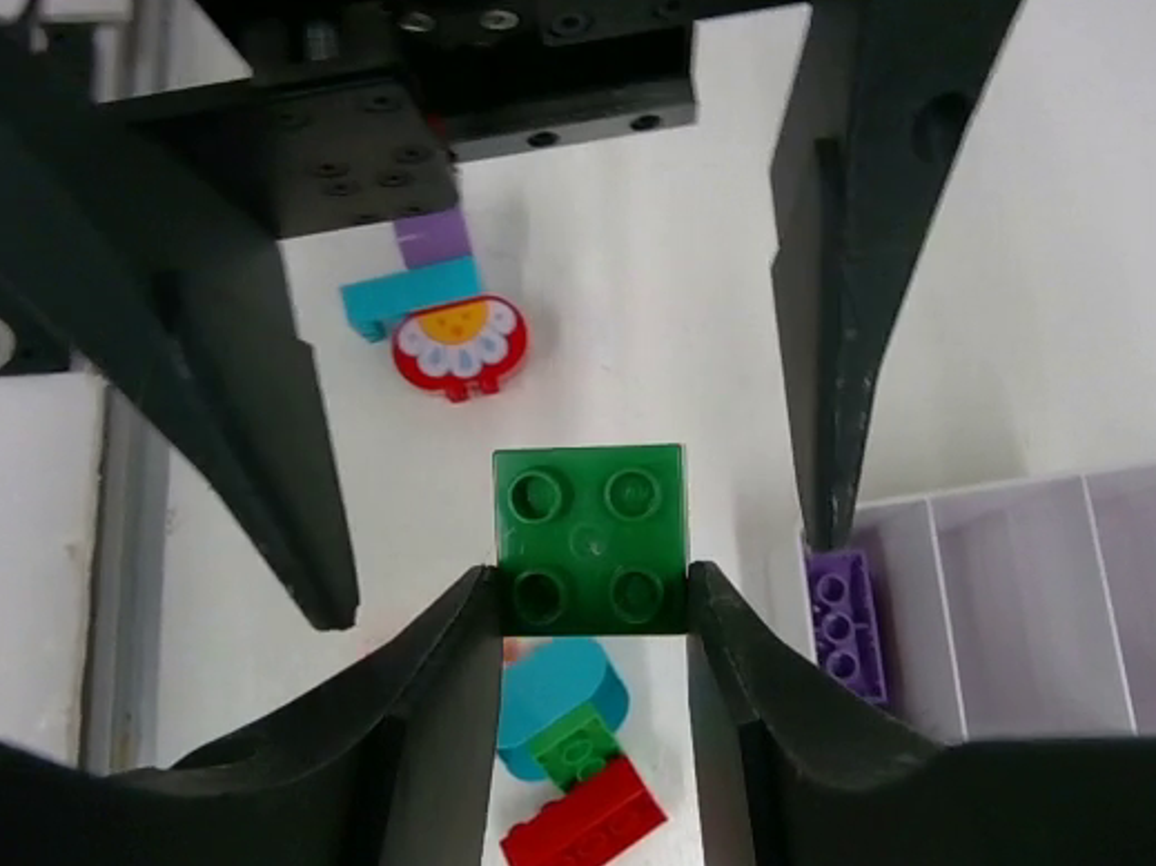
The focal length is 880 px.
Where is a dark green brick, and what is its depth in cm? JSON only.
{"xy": [591, 519], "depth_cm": 14.5}
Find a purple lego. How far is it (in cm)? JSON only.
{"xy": [433, 237], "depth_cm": 40.2}
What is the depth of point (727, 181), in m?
0.47
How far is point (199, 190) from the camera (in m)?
0.14
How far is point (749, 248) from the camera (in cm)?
45.6
